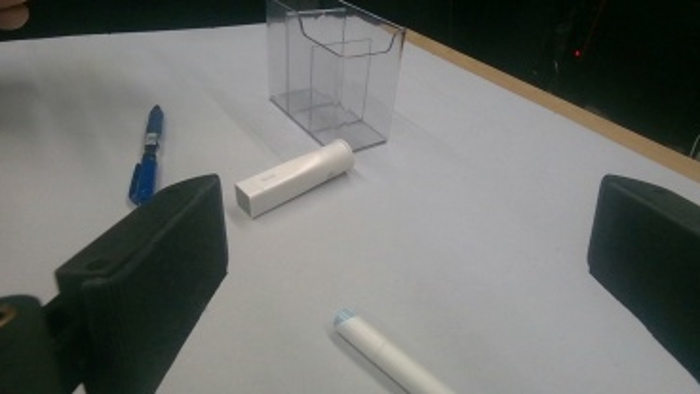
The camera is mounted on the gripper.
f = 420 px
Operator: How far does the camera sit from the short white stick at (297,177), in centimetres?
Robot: roughly 28.5cm
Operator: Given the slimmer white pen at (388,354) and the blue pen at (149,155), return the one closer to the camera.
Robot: the slimmer white pen
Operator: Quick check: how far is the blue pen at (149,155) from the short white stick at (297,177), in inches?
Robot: roughly 4.5in
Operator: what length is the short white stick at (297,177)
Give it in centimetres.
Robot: roughly 9.3cm
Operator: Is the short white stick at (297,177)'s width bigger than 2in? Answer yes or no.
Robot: no
